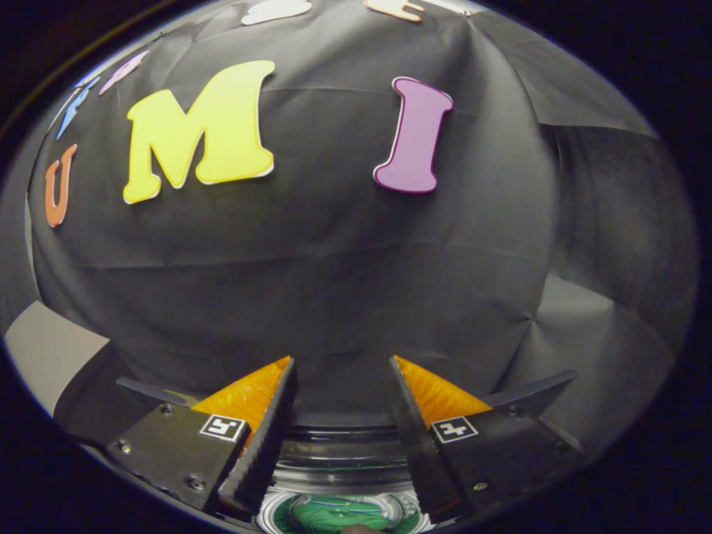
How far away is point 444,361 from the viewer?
0.571m

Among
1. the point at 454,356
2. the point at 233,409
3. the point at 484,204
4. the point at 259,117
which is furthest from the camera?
the point at 454,356

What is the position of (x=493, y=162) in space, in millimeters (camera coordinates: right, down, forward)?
(282, -244, 381)

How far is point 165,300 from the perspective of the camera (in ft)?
1.391

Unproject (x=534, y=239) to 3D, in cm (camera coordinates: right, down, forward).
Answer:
(38.8, -7.0, 40.7)

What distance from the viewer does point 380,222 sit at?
437mm

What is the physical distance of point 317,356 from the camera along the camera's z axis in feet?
1.843

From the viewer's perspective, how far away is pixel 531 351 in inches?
16.93

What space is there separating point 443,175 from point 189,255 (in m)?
0.533

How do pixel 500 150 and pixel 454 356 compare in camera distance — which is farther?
pixel 454 356

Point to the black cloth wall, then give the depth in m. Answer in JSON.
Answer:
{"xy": [327, 282], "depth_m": 0.474}

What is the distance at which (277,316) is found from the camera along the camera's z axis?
19.31 inches

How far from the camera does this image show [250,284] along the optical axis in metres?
0.447

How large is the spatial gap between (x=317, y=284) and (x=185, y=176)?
0.361 metres

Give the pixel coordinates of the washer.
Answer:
[341,445]

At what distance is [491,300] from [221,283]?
58.7 centimetres

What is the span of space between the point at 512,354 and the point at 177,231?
83.0cm

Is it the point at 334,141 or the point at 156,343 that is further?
the point at 156,343

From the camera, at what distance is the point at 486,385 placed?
0.511 metres
